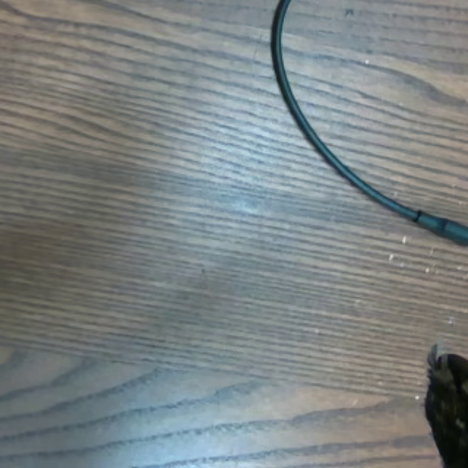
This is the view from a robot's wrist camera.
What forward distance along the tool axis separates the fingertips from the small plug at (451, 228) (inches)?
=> 5.1 inches
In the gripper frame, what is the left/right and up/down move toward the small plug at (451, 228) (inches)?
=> right by 4.7 inches / down by 1.5 inches
